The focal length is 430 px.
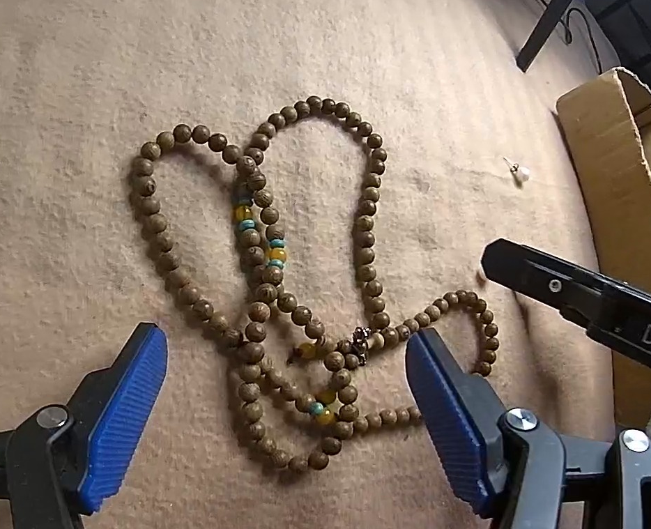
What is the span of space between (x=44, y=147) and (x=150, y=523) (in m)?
0.126

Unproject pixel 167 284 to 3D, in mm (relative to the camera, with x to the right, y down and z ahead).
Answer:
(-49, 7, 129)

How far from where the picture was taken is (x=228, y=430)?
0.418 ft

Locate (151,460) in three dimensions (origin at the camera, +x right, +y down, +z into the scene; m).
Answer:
(-0.051, 0.061, 0.114)

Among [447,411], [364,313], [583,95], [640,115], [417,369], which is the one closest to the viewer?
[447,411]

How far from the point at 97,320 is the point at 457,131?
192 millimetres

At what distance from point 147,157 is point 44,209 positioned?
3.8cm

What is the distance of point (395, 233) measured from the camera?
0.582 feet

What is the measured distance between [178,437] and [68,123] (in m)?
0.109

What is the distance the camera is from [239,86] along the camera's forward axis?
0.512ft

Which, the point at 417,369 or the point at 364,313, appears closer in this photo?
the point at 417,369

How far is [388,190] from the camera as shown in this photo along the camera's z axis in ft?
0.592

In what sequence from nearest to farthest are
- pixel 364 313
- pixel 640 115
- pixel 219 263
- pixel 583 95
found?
pixel 219 263, pixel 364 313, pixel 583 95, pixel 640 115

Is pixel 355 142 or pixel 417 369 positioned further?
pixel 355 142

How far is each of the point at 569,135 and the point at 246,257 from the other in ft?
0.867

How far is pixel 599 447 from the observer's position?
2.84 inches

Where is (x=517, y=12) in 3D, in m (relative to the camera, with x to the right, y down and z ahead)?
(0.182, -0.221, 0.314)

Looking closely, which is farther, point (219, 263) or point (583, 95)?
point (583, 95)

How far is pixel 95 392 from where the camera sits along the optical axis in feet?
0.264

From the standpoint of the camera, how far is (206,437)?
0.124 meters

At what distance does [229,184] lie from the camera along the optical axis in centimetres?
14.6

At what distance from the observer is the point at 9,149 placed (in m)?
0.109

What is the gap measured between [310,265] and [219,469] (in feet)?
0.254
